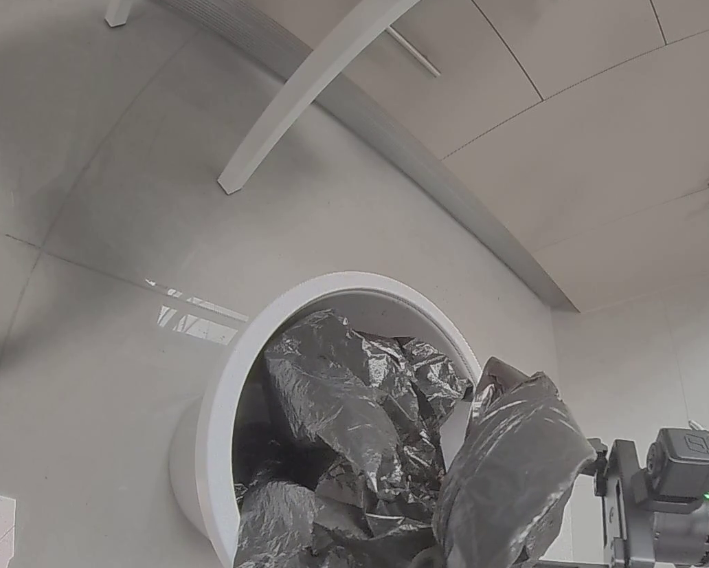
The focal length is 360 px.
What's farther from the viewpoint: the spot at pixel (404, 300) or the spot at pixel (181, 432)? The spot at pixel (181, 432) is deeper.
Depth reading at the spot at pixel (260, 254)? 19.2 inches from the camera.
For the spot at pixel (135, 419) and the spot at pixel (565, 262), whose distance to the camera is larger? Probably the spot at pixel (565, 262).
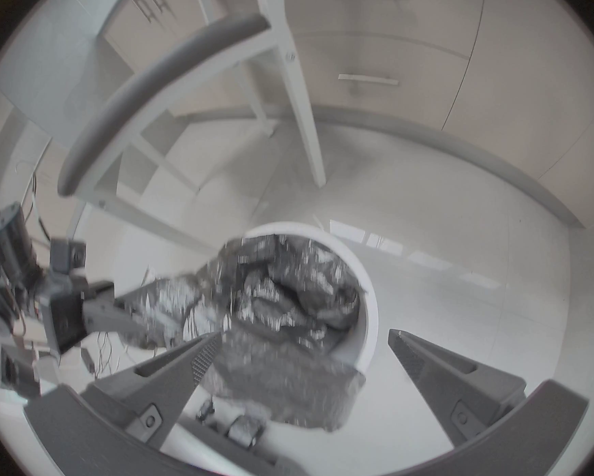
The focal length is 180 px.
What's farther from the viewpoint: the spot at pixel (268, 83) or the spot at pixel (142, 180)? The spot at pixel (142, 180) is deeper.
Depth reading at the spot at pixel (388, 380)? 12.4 inches from the camera.
For the spot at pixel (347, 182) and the spot at pixel (428, 290), whose distance to the camera is larger? Probably the spot at pixel (347, 182).
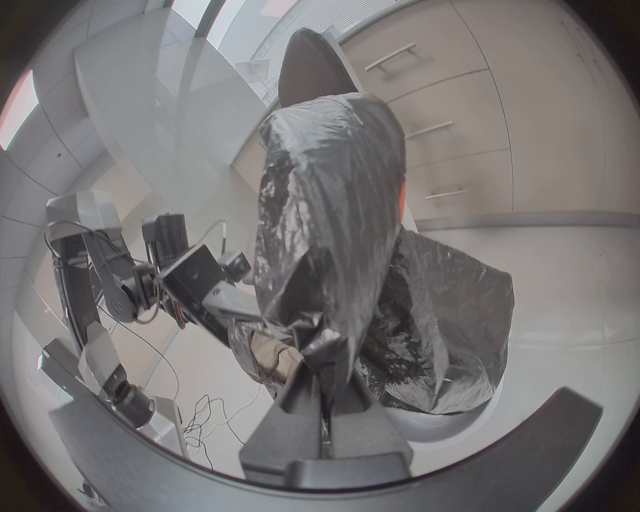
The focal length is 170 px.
What's farther from the viewpoint: the spot at pixel (470, 248) or the spot at pixel (202, 286)? The spot at pixel (470, 248) is deeper.
Depth reading at the spot at pixel (204, 211)? 34.0 inches from the camera.
For the spot at pixel (438, 189) and the spot at pixel (223, 195), whose distance to the camera is larger? Probably the spot at pixel (223, 195).
